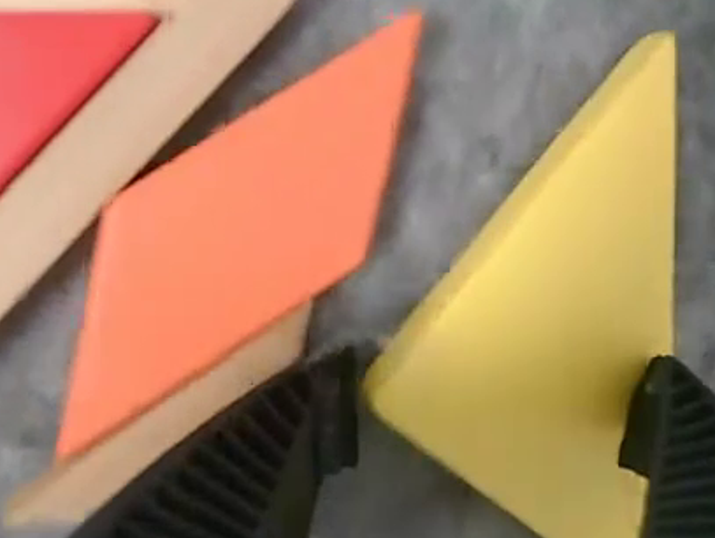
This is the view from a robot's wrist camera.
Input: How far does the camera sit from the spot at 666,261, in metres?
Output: Roughly 0.128 m from the viewpoint.
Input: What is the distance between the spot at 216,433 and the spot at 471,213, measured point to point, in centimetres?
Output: I get 5.4 cm.
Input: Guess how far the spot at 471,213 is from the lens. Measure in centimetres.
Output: About 13.0 cm.
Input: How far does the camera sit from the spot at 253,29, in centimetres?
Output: Approximately 11.0 cm.
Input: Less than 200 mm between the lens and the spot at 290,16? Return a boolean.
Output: True
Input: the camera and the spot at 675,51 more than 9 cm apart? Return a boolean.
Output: True
